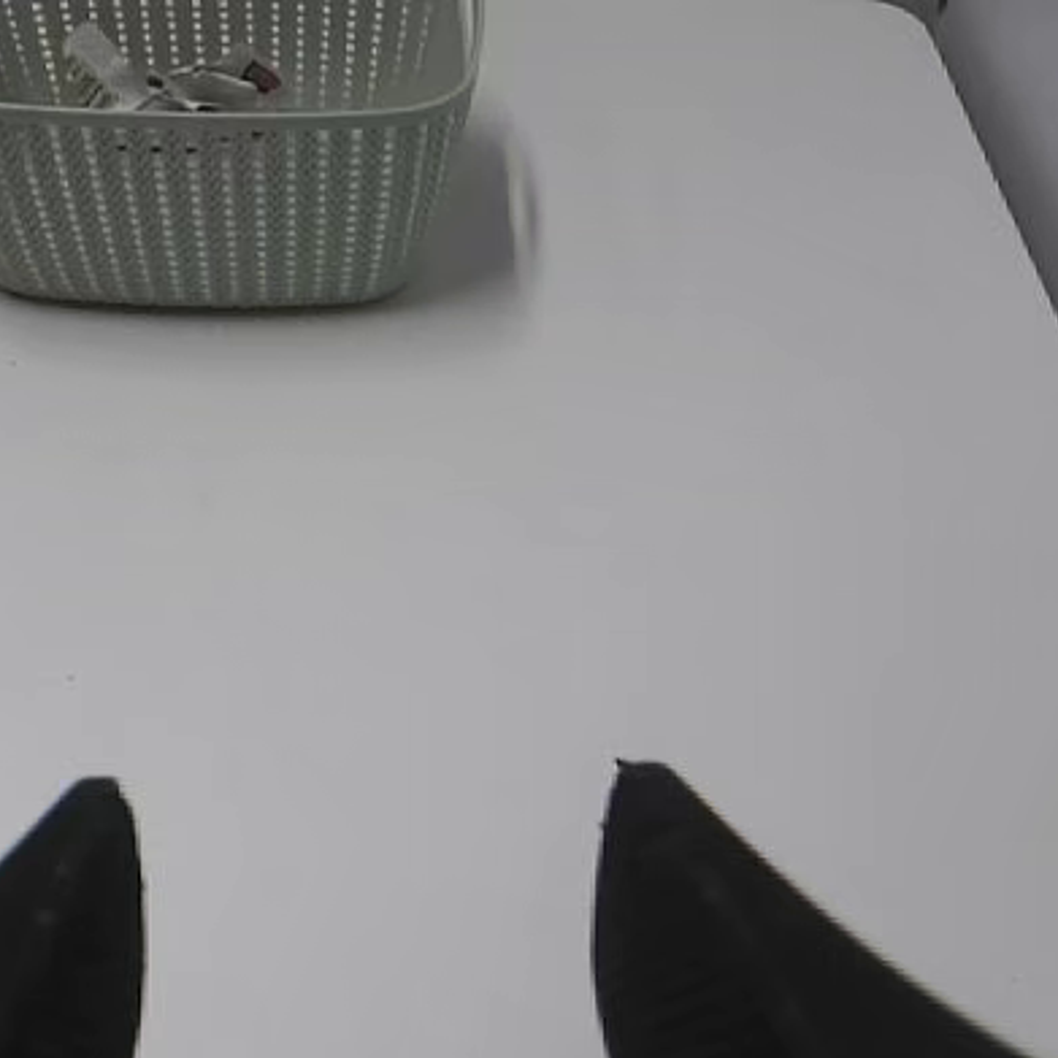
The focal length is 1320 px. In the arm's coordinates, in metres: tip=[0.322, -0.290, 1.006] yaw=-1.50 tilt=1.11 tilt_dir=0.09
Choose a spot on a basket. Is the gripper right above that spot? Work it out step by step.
Basket: at (198, 177)
Where the gripper would land: below the image
Error right in the image ~ -0.058 m
Error up in the image ~ 0.333 m
Image right, in the arm's axes = (cos(yaw), sin(yaw)) = (cos(-1.50), sin(-1.50)) = (0.071, -0.997)
Image up, in the arm's axes = (-sin(yaw), cos(yaw)) = (0.997, 0.071)
Move = error right * image right + error up * image up = -0.058 * (0.071, -0.997) + 0.333 * (0.997, 0.071) = (0.328, 0.081) m
New position = tip + move = (0.322, -0.290) + (0.328, 0.081) = (0.650, -0.209) m
Length of the move = sqrt(0.328**2 + 0.081**2) = 0.338 m
Lined up (within 0.02 m)? 0.338 >= 0.02, so no
